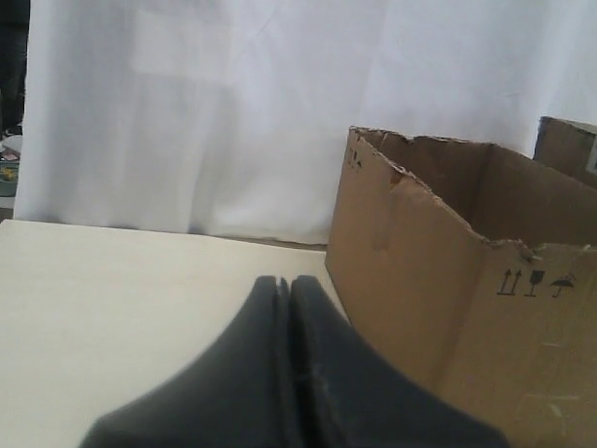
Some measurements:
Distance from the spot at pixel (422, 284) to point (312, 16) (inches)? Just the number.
14.9
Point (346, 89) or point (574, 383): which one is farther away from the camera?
point (346, 89)
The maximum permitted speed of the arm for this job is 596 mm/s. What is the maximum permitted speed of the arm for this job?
The maximum permitted speed of the arm is 596 mm/s.
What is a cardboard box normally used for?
A cardboard box is normally used for storing, packing or transporting goods.
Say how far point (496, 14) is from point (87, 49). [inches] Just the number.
20.5
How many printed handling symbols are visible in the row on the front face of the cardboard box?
There are three printed handling symbols in the row.
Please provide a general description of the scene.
A brown cardboard box with an open top stands on the right side of a pale, flat surface. A white sheet-like backdrop extends behind the surface, and blurred dark gripper parts appear at the bottom of the view.
